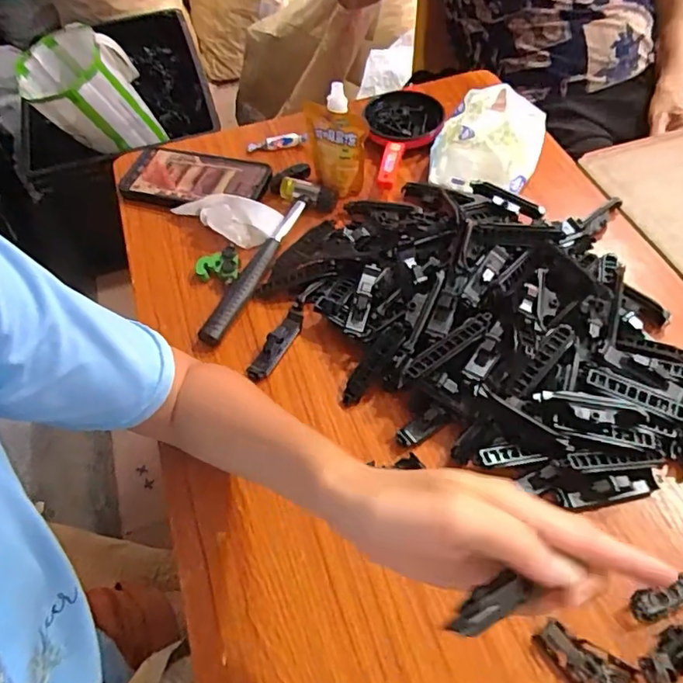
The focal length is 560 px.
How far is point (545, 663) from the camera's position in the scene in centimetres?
35.9

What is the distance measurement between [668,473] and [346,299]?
0.955 ft

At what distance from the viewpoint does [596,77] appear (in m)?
0.806

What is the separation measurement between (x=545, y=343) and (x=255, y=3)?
5.655 ft

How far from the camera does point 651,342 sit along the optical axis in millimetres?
475

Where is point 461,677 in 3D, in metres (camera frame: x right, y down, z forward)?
(0.076, 0.214, 0.357)

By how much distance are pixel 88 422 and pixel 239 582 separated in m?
0.152

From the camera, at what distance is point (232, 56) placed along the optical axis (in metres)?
1.849

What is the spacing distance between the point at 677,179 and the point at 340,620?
1.876ft

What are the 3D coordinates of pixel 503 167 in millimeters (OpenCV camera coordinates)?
(168, -181, 583)

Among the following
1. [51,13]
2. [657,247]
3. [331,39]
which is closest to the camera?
[657,247]

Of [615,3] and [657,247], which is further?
[615,3]

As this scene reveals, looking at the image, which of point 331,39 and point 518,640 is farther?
point 331,39

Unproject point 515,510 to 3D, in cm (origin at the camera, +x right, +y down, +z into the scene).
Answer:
(7.3, 7.1, 23.5)

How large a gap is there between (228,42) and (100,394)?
1791 millimetres

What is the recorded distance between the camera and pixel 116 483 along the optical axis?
3.584ft

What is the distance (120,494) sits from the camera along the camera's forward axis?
1.085 meters

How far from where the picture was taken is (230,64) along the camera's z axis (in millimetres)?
1872

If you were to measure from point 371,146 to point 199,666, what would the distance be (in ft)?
1.807

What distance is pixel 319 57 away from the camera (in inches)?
53.16

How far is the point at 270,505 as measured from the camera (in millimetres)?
423

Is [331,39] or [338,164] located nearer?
[338,164]

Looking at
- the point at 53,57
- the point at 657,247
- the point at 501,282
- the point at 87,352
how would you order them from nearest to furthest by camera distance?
the point at 87,352 < the point at 501,282 < the point at 657,247 < the point at 53,57
